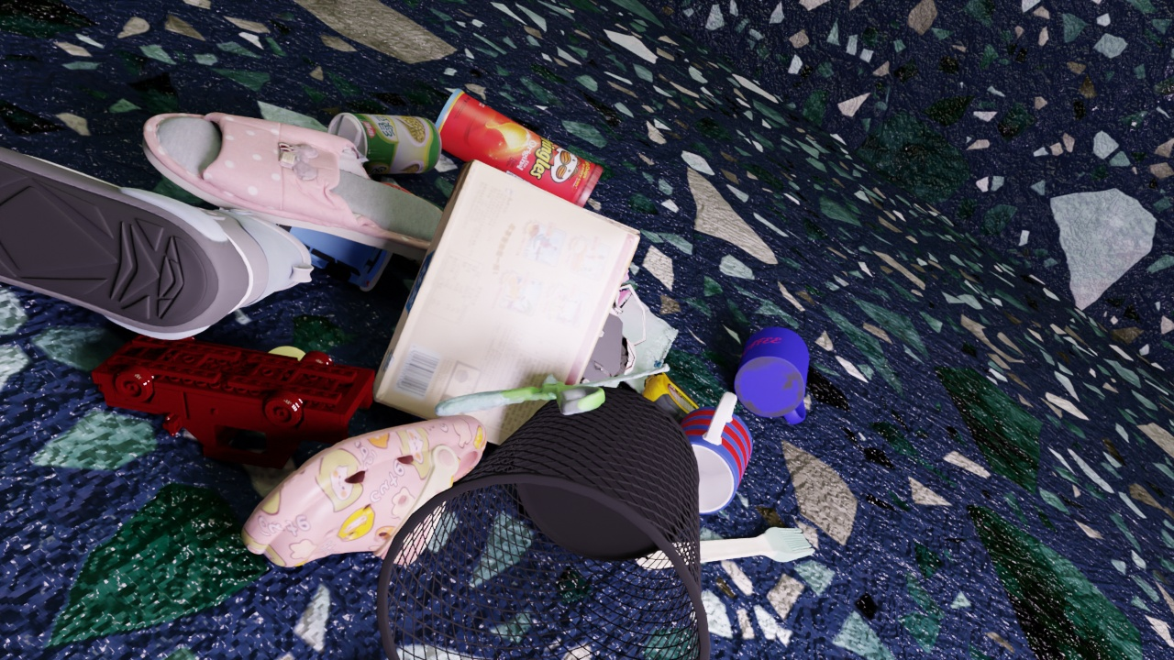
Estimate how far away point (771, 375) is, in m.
0.961
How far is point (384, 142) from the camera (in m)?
0.932
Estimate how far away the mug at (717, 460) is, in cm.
78.4
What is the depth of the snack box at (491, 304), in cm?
69.8
